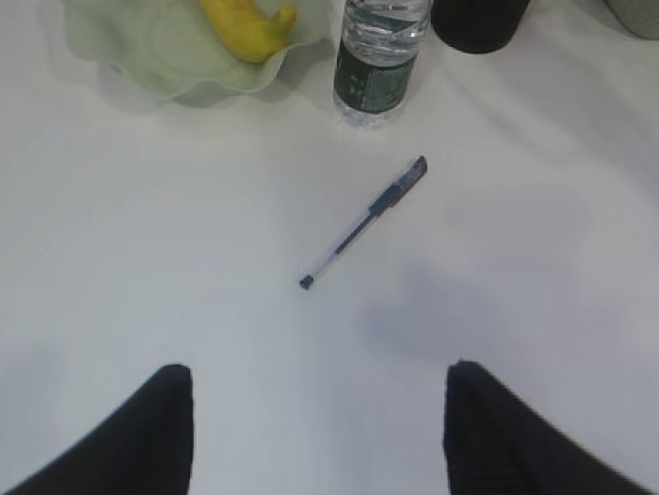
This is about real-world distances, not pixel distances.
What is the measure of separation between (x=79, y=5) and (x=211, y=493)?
1.257 ft

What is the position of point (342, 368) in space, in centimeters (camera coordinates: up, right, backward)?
(-8.5, 0.9, -42.9)

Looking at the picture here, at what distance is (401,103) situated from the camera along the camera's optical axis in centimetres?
52.8

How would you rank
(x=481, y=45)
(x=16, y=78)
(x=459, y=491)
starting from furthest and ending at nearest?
(x=481, y=45), (x=16, y=78), (x=459, y=491)

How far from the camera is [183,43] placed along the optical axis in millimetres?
528

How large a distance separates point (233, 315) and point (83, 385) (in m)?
0.111

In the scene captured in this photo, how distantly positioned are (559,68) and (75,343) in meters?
0.469

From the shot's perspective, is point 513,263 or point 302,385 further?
point 513,263

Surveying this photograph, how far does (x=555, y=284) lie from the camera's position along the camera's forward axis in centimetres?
47.1

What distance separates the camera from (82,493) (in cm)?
7.4

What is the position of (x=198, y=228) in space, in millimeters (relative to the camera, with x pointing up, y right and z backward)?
(14, -101, -461)

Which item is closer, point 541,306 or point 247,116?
point 541,306

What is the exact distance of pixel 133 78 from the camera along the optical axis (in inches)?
18.48

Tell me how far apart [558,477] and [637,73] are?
57.9 cm

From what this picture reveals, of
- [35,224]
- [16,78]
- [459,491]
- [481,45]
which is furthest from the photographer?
[481,45]

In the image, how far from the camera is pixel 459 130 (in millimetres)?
522

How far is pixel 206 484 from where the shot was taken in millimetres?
390

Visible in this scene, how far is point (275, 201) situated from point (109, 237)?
129mm

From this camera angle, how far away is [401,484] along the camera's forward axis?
0.402 m

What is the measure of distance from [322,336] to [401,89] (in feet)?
0.662

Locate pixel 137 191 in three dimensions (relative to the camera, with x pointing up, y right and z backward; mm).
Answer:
(43, -149, -468)

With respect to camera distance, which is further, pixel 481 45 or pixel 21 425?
pixel 481 45

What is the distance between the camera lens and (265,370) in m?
0.423
